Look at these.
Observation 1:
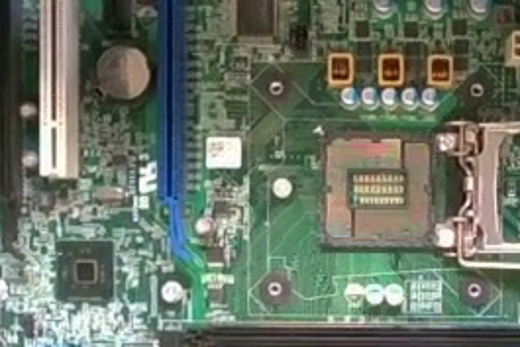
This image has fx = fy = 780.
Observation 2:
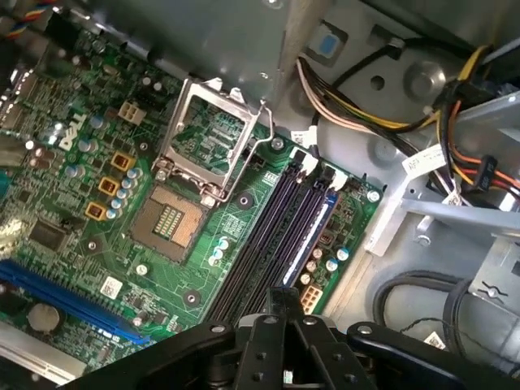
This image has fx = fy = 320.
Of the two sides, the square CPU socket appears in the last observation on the left.
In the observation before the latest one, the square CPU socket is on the right.
